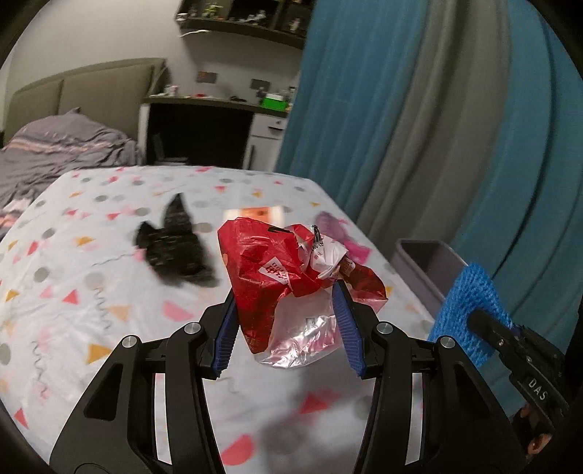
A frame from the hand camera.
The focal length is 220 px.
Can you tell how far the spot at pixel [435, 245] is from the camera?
approx. 481 mm
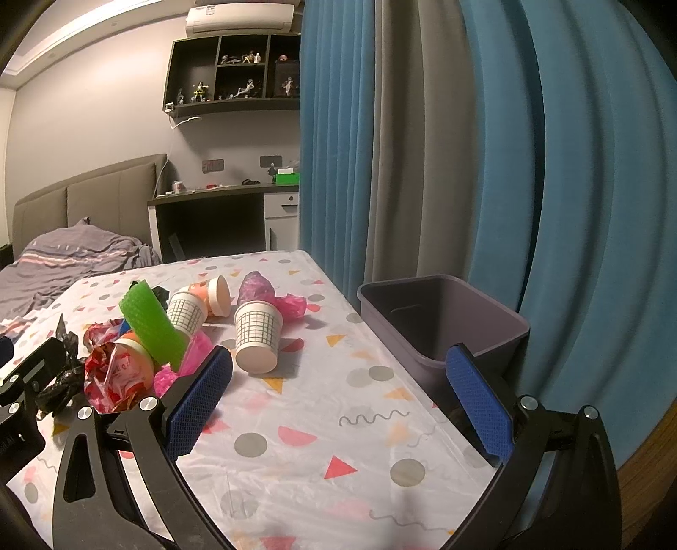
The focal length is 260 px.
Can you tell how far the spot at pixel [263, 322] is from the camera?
approx. 318 mm
